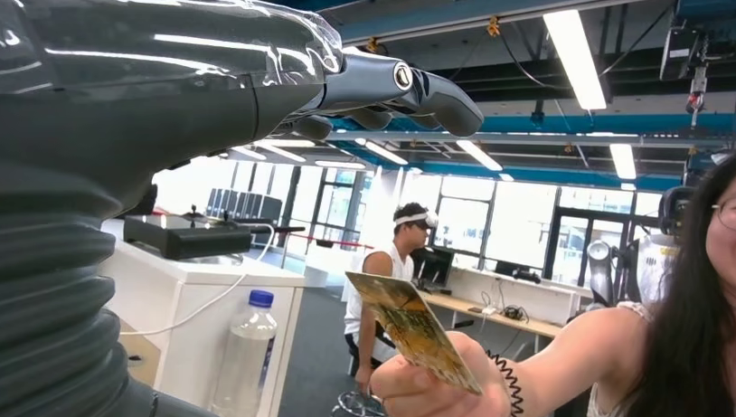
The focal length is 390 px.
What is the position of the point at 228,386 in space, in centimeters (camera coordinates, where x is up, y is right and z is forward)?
(-21.6, -16.9, 47.4)

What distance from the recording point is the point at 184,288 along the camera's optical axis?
1.506 ft

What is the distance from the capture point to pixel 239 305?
505 millimetres

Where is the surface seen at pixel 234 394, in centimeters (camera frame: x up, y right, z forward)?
(-22.5, -16.1, 47.2)

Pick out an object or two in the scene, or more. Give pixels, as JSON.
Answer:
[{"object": "gold-patterned ID card", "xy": [412, 329]}]

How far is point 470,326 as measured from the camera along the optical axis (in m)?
2.041

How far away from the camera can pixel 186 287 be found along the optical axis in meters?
0.461

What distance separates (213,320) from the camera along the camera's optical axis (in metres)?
0.485

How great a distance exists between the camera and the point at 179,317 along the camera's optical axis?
0.458 metres

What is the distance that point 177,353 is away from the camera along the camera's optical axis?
46.0 cm

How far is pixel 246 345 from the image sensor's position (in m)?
0.471
